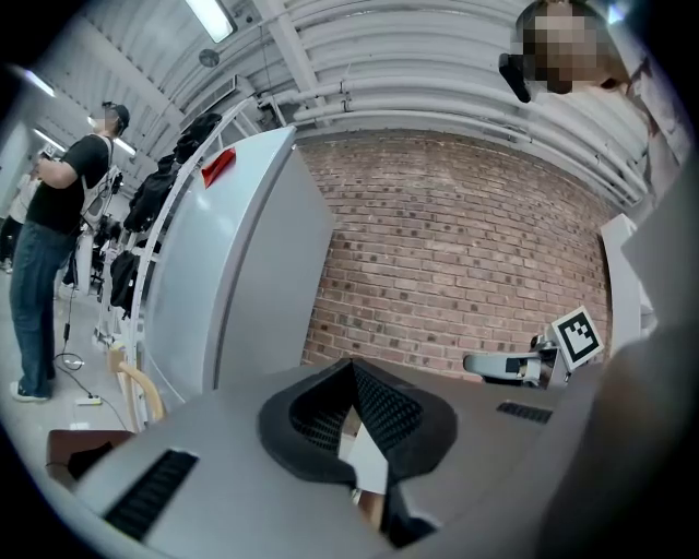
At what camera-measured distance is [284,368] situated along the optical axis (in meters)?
0.622

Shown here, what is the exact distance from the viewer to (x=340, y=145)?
115.4 centimetres

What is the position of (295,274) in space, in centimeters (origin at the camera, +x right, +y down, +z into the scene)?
(-20.7, -2.1, 61.3)

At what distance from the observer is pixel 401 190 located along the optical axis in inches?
36.49

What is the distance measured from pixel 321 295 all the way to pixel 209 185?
70.5 centimetres

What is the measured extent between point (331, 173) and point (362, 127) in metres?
0.627

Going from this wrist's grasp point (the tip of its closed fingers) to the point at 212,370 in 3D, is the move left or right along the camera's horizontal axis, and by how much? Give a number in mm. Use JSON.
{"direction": "left", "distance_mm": 337}

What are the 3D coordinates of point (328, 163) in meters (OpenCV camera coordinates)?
(-0.168, -0.915, 1.125)

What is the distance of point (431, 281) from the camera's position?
0.777 meters

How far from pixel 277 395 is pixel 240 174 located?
0.559 m

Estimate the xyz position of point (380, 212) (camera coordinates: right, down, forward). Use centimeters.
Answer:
(18.2, -40.1, 92.4)

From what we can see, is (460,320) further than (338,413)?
Yes

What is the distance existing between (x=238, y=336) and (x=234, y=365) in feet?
0.276

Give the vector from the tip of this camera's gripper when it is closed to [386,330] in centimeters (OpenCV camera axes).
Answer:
(16.9, 19.2, 66.7)

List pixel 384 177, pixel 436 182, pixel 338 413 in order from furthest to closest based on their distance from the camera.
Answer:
pixel 384 177 > pixel 436 182 > pixel 338 413

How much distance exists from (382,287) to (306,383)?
779 mm

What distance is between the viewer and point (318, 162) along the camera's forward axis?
1153 mm

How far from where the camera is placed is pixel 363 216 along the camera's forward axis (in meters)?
0.944

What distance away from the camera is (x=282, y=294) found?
55.2 centimetres

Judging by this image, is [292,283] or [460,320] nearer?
[292,283]

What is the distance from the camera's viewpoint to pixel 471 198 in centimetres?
81.4

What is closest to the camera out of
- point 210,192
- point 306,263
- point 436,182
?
point 210,192

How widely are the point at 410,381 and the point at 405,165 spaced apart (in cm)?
127.3

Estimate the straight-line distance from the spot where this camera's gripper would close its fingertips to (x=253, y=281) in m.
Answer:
0.413

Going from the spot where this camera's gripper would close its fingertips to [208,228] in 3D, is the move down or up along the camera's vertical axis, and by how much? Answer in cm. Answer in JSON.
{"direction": "up", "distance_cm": 19.3}

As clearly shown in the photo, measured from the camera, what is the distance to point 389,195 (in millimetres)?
936

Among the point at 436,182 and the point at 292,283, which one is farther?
the point at 436,182
